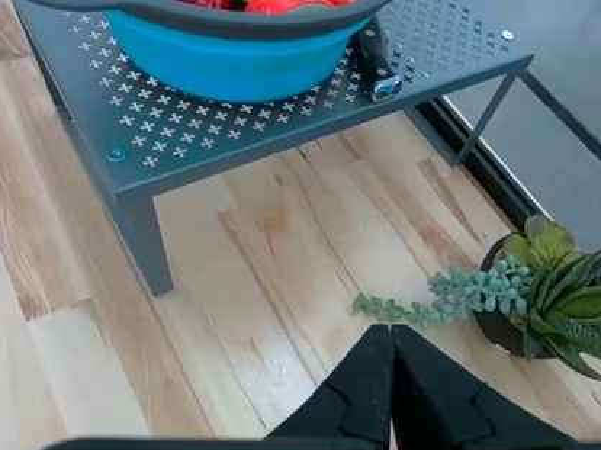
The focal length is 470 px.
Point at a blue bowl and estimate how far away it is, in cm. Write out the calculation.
Position in the image: (227, 70)
Endpoints: (128, 54), (337, 61)
Size in the image = sqrt((337 - 128)^2 + (61 - 54)^2) = 209 px
Actual size: about 11.3 cm
Depth = focal length * actual size / size in the image = 470 * 11.3 / 209 = 25.4 cm
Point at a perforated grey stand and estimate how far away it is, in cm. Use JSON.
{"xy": [157, 137], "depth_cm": 25.7}
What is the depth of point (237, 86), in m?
0.249
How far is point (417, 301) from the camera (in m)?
0.398
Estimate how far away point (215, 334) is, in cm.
35.1
